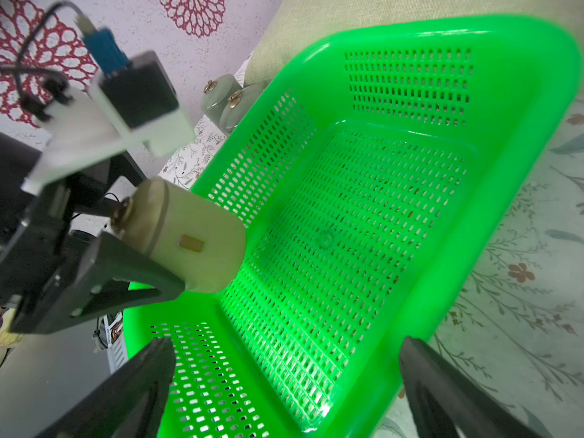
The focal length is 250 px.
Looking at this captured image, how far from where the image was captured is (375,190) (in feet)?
0.91

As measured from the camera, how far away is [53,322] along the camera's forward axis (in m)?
0.14

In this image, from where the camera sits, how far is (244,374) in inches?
9.69

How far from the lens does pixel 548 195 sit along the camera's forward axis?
7.89 inches

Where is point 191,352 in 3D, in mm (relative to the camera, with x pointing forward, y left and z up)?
(239, 98, -122)

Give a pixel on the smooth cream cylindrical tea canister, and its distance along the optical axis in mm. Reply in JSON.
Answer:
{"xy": [185, 239], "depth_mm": 178}

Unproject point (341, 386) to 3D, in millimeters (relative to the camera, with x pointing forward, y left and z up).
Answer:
(216, -42, -136)

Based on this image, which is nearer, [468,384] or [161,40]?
[468,384]

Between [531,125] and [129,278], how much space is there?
0.813ft

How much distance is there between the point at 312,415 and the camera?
0.22m

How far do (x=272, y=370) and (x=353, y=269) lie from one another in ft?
0.41

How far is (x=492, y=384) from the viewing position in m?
0.17

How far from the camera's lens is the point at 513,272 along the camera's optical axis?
0.19 m

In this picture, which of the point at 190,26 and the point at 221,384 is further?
the point at 190,26

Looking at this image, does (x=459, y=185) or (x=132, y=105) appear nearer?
(x=132, y=105)

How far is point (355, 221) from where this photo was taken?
27.3 cm

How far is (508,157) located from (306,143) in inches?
9.52

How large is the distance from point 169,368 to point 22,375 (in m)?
0.74
